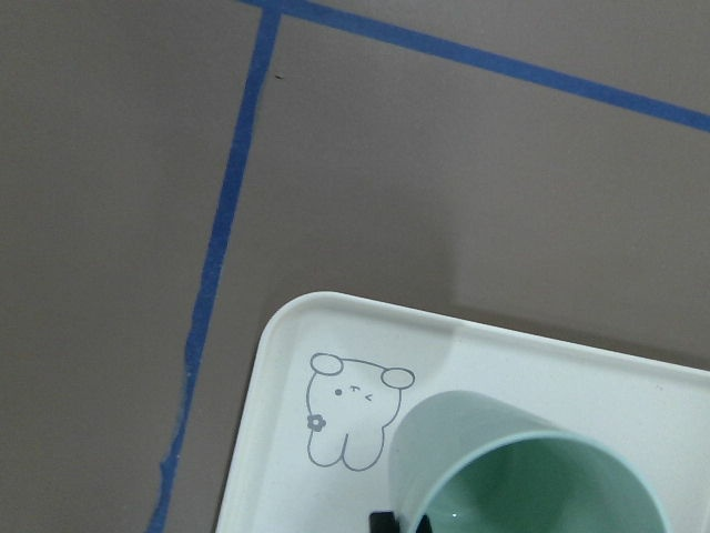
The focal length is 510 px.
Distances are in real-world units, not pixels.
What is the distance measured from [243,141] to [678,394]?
30.2 centimetres

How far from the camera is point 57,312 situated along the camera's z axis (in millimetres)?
268

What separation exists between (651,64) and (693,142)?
0.177 feet

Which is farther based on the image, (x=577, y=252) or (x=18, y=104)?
(x=577, y=252)

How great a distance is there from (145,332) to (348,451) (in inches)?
5.13

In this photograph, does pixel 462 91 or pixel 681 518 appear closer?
pixel 462 91

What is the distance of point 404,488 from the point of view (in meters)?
0.18

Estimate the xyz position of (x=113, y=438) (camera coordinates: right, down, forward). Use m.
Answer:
(-0.131, 0.094, 0.277)

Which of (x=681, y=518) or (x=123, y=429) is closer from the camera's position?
(x=123, y=429)

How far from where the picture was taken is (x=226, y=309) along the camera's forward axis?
0.916 ft

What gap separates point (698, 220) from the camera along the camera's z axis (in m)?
0.31

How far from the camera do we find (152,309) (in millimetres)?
274

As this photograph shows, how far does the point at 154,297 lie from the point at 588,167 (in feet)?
0.84

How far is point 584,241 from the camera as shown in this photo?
0.30 meters

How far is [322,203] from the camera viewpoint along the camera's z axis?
0.28 meters

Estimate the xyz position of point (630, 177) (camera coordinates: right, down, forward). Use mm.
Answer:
(165, -52, 306)

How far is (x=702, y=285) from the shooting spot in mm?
318
